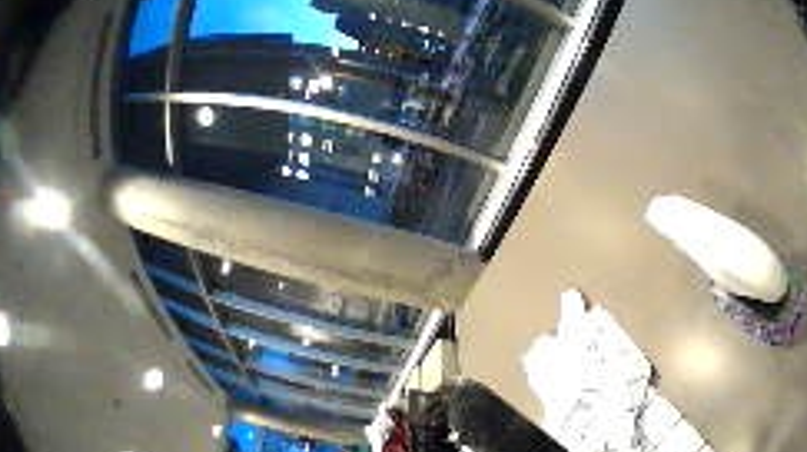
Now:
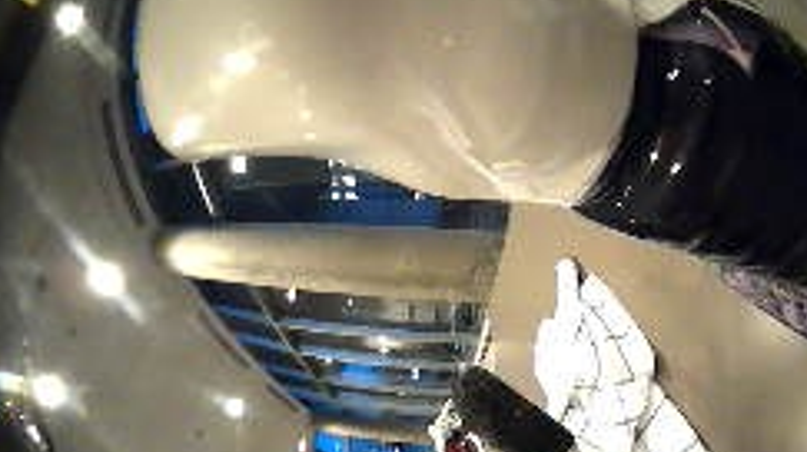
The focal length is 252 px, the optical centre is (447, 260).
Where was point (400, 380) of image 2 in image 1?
[318, 374]
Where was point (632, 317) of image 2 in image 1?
[635, 343]
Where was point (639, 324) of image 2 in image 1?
[642, 349]
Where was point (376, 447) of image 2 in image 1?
[287, 440]
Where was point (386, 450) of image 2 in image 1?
[297, 444]
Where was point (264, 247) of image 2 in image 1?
[216, 211]
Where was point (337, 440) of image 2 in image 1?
[250, 429]
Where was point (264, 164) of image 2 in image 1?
[232, 121]
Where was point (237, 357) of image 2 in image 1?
[162, 325]
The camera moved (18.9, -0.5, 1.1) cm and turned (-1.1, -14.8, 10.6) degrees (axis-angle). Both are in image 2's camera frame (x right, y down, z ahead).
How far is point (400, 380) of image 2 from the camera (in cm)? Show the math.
Same point in image 1: (318, 374)
Lens distortion: too large to triangulate
Depth: about 475.2 cm
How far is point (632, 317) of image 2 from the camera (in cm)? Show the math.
Same point in image 1: (635, 343)
Lens distortion: too large to triangulate
Depth: about 25.3 cm
